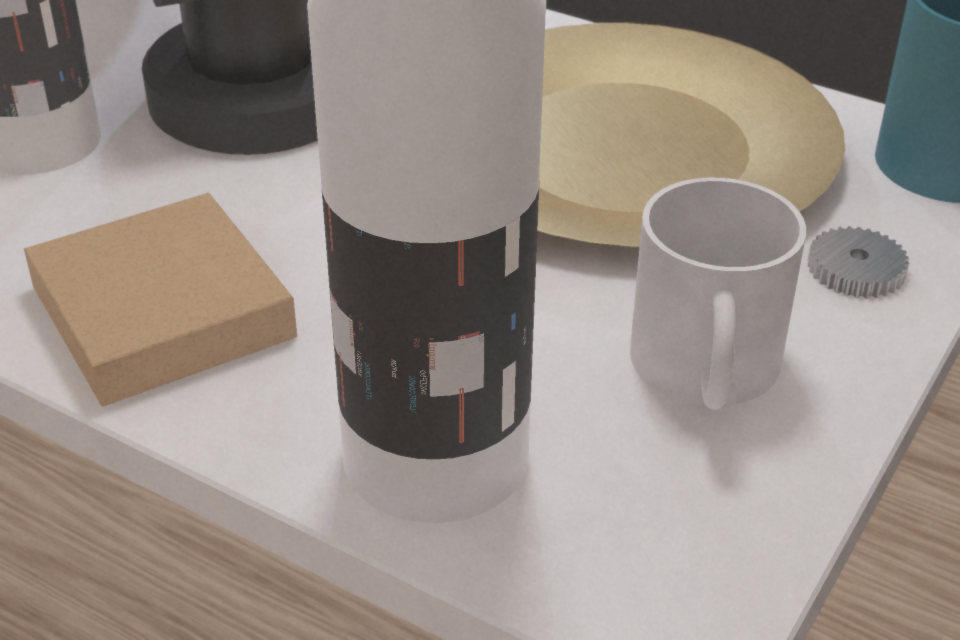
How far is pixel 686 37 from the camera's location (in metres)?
0.95

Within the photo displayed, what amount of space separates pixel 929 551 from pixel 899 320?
3.340ft

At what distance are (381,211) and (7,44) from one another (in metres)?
0.37

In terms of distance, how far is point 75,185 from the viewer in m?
0.84

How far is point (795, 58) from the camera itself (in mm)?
1802

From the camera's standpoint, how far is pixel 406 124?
1.632 feet

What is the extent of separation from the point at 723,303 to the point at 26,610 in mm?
1196

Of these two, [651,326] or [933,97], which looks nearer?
[651,326]

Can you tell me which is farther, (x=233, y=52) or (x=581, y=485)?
(x=233, y=52)

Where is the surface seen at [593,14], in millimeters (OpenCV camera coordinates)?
(157, -422, 1931)

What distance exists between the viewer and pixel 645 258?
2.188 feet

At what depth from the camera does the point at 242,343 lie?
71.0 cm

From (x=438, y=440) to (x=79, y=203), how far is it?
337mm

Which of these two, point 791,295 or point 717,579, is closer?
point 717,579

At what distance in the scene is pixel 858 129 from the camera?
2.927 feet

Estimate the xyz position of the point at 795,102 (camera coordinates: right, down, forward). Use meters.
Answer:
(0.201, -0.138, 0.888)

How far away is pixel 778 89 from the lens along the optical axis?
90.2cm

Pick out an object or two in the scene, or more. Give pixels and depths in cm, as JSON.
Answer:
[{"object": "mug", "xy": [715, 294], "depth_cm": 64.3}, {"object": "gear", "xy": [858, 262], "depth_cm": 76.5}]
